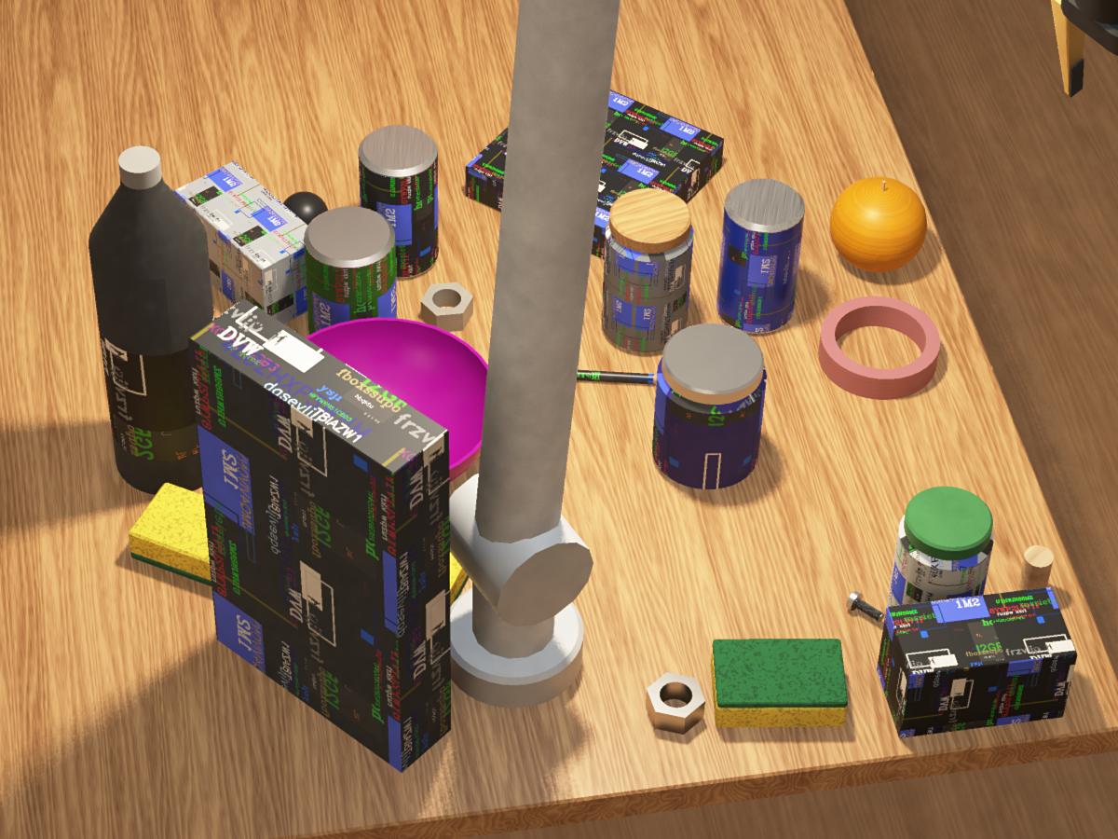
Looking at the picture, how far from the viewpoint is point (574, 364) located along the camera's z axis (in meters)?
1.946

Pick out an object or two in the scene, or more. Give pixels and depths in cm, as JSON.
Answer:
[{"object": "sponge", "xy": [778, 682], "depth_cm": 212.7}, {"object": "can", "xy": [403, 192], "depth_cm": 239.3}]

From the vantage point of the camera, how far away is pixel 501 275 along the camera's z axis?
1.892 m

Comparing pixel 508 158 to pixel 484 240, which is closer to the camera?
pixel 508 158

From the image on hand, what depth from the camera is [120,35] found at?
269.0 cm

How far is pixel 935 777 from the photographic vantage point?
3059 mm

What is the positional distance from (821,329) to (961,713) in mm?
410

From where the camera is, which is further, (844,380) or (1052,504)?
(1052,504)

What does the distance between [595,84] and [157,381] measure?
56.2 centimetres

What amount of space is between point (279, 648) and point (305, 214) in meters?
0.488

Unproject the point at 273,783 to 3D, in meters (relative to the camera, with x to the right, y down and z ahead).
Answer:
(-0.207, 0.263, 2.089)

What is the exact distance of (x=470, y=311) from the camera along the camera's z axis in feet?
7.973

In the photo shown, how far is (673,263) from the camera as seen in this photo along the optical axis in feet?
7.669

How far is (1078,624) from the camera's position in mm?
2212

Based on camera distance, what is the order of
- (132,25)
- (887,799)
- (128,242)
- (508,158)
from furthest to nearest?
1. (887,799)
2. (132,25)
3. (128,242)
4. (508,158)

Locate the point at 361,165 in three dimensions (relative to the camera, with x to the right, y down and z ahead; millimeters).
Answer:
(-163, -211, 2394)

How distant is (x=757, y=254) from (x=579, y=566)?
40.5cm

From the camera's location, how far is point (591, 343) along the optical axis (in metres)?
2.416
